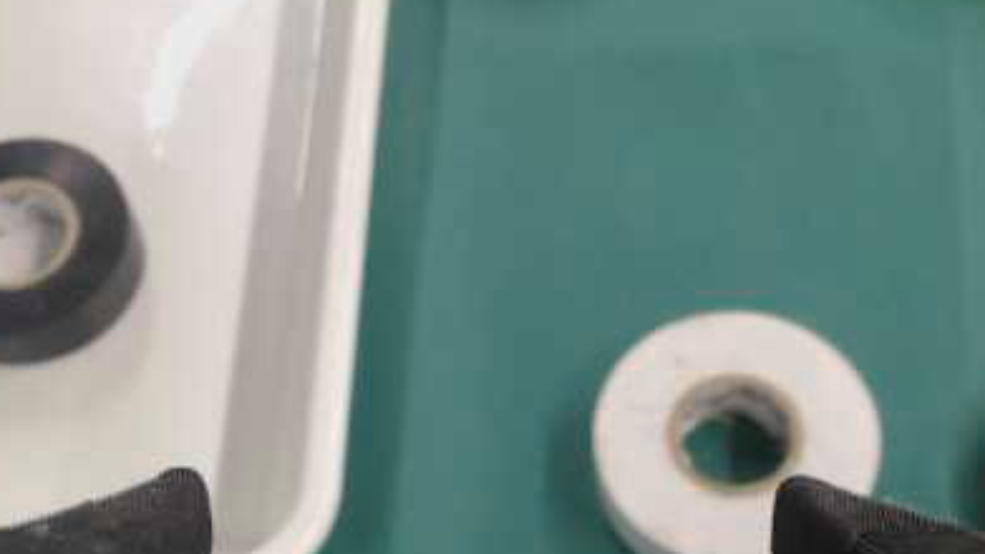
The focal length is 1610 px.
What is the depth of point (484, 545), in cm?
44.5
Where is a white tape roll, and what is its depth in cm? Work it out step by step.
Position in the image: (726, 363)
Opposite edges: (627, 543), (828, 342)
Size in the image = √((828 - 627)² + (543 - 342)²) = 284 px
Actual size ≈ 8.0 cm
Distance from the camera = focal length × actual size / size in the image = 1610 × 8.0 / 284 = 45.4 cm
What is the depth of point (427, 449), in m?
0.46
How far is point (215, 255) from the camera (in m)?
0.49
